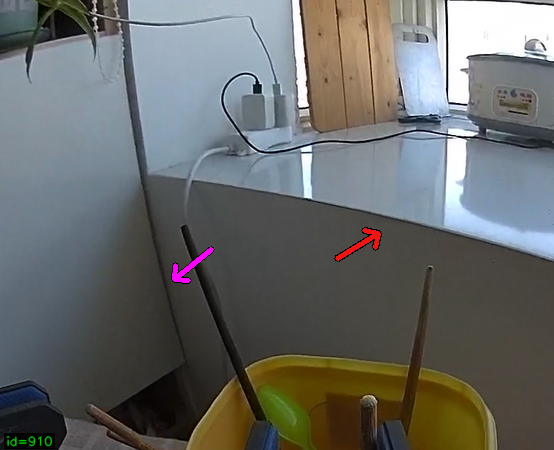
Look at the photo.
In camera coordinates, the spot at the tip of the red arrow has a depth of three hundred twenty-seven millimetres.
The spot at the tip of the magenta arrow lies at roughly six hundred millimetres from the camera.
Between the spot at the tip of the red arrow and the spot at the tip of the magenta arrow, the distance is three hundred fifty-seven millimetres.
